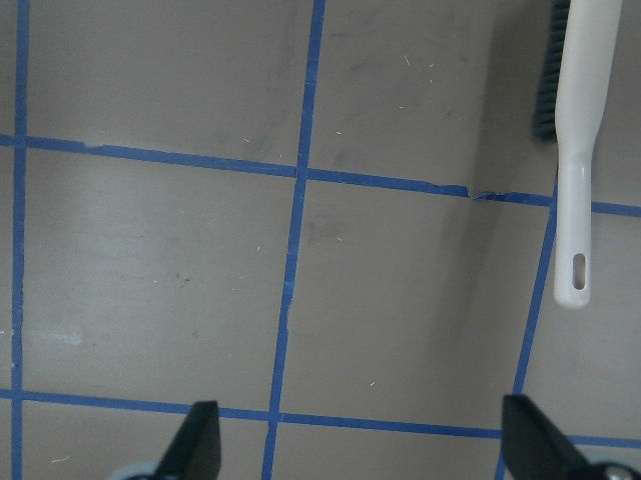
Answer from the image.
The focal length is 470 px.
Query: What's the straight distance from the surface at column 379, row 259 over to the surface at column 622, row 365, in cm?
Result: It comes to 27.2 centimeters.
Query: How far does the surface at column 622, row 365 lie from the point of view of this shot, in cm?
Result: About 46.3 centimeters.
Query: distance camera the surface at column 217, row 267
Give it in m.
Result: Approximately 0.427 meters.
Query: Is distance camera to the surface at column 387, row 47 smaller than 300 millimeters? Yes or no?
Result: no
